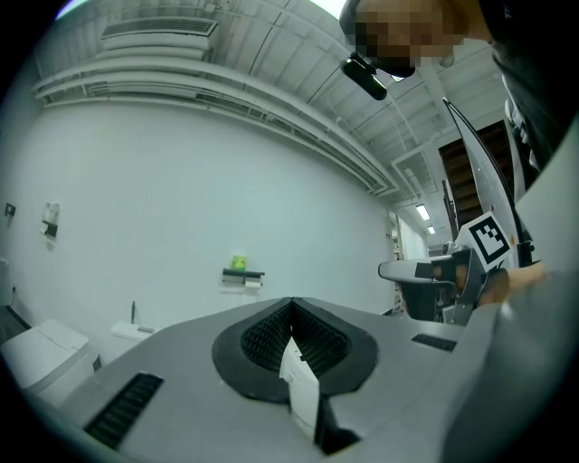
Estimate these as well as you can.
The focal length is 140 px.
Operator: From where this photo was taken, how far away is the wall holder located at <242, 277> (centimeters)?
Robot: The depth is 94.4 centimeters.
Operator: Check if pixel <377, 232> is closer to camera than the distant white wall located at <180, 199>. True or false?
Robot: False.
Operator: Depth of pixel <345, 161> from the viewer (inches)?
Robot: 69.7 inches, roughly.
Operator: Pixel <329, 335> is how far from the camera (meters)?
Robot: Around 0.062 meters.
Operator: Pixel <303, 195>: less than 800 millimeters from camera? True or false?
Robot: False.
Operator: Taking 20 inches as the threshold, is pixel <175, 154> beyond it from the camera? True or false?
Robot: True.
